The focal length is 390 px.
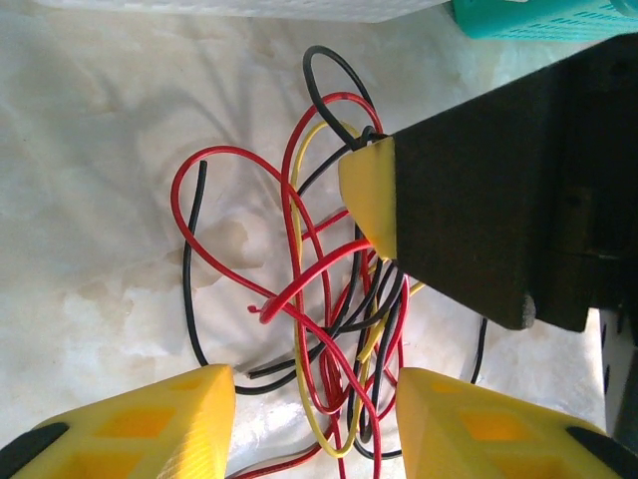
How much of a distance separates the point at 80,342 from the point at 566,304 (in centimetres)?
16.6

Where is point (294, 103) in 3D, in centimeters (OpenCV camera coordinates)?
(-1.0, -7.5, 21.2)

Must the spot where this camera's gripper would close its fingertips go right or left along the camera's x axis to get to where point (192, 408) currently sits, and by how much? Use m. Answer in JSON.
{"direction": "left", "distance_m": 0.022}

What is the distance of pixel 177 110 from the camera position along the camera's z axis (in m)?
0.179

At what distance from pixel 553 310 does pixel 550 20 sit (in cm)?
23.5

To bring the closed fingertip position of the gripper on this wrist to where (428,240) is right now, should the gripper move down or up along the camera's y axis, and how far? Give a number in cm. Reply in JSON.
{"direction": "up", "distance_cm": 3.5}

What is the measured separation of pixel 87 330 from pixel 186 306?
0.040 m

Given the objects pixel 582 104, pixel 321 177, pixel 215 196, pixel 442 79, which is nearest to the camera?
pixel 582 104

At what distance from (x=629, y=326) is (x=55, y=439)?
0.312ft

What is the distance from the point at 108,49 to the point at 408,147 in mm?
145

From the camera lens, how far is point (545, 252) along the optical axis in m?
0.088

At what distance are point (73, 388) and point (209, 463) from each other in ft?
0.357

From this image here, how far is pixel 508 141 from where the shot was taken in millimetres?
78

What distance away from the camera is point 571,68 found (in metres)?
0.074

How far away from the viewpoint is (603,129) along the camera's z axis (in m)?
0.076

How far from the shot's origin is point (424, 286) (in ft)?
0.839

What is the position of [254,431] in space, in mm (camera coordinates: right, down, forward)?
(-28, 92, 190)

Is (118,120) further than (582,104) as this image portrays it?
Yes

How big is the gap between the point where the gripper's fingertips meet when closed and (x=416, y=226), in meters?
0.046

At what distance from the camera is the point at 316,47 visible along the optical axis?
8.58 inches

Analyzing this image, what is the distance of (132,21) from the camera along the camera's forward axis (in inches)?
6.72

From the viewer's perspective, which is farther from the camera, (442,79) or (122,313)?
(442,79)

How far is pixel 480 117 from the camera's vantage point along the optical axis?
80 mm

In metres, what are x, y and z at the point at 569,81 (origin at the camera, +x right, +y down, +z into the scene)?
(0.050, -0.031, 0.075)

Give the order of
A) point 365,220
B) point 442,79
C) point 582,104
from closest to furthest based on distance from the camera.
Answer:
point 582,104 → point 365,220 → point 442,79

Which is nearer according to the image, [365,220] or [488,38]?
[365,220]

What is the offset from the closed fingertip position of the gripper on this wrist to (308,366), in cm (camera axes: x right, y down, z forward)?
(-0.3, 2.4, 9.0)
